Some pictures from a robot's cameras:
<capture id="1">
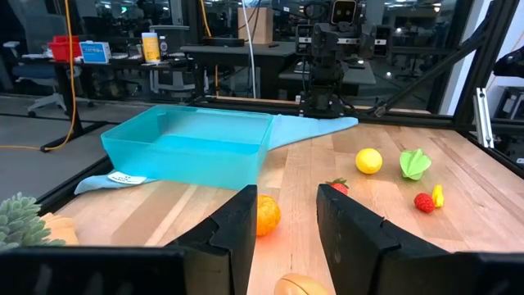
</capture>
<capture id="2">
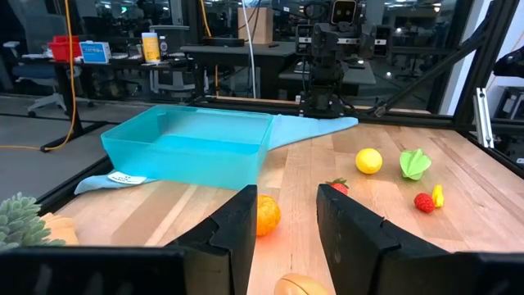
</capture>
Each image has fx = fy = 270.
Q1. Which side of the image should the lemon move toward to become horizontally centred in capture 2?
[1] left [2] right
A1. [1]

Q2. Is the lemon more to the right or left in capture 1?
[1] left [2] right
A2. [2]

